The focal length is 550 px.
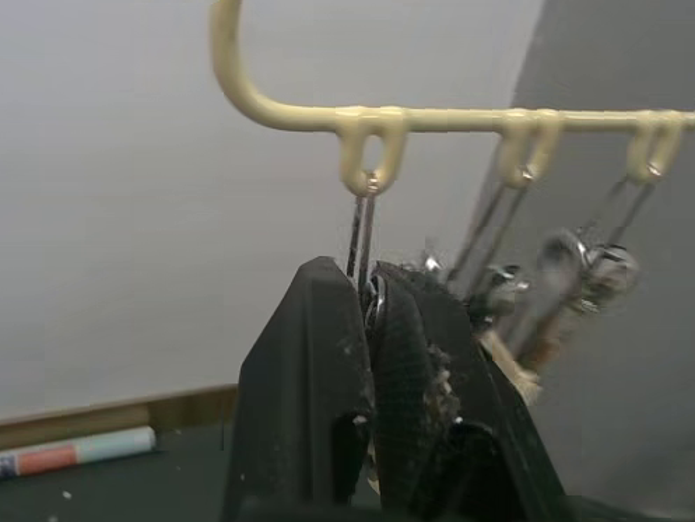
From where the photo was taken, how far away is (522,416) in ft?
0.224

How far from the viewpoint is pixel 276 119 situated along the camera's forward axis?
0.116m

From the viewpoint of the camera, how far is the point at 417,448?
6.8 cm

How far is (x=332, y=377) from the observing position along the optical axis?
0.066m

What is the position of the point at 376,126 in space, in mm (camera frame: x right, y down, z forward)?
(6, -28, 114)

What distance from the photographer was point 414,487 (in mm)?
67

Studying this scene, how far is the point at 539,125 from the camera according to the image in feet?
0.457

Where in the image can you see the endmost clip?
(361, 242)

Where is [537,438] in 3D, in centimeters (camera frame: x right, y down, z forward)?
(2.2, 2.1, 6.6)

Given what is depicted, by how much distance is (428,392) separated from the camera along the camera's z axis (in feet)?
0.224

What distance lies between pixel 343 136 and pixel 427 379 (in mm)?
61

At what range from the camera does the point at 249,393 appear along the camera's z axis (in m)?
0.070
